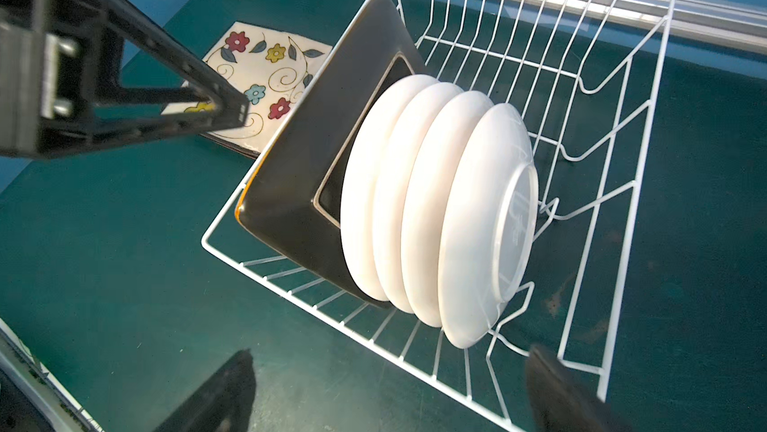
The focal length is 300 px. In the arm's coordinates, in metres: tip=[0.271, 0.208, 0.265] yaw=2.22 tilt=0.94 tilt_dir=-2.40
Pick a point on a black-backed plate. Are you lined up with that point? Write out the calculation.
Black-backed plate: at (286, 210)
Spot straight below the gripper: (408, 354)
Offset right in the image ≈ -0.069 m
Offset up in the image ≈ 0.079 m
Image right, in the arm's axes = (cos(yaw), sin(yaw)) = (cos(2.22), sin(2.22)) = (-0.605, 0.797)
Image up, in the arm's axes = (-sin(yaw), cos(yaw)) = (-0.797, -0.605)
Move = offset right · image right + offset up · image up = -0.069 · (-0.605, 0.797) + 0.079 · (-0.797, -0.605) = (-0.021, -0.103) m
New position = tip + move = (0.271, 0.208) + (-0.021, -0.103) = (0.250, 0.105) m
Length of the move = √((-0.021)² + (-0.103)²) = 0.105 m
Lined up (within 0.02 m)? 0.105 ≥ 0.02, so no
